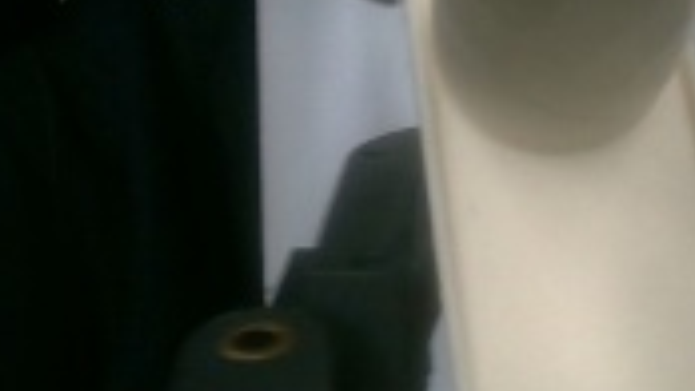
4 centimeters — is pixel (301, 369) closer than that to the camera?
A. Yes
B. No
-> B
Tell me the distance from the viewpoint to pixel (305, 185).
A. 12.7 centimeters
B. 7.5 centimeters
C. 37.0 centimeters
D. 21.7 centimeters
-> D
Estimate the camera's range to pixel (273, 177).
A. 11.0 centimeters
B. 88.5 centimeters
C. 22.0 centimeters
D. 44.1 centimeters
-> C
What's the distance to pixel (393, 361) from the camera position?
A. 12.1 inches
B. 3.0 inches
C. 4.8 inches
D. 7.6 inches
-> B
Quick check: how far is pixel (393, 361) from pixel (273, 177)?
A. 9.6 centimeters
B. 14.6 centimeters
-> B
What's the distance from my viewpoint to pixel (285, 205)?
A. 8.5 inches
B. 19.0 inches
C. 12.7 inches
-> A
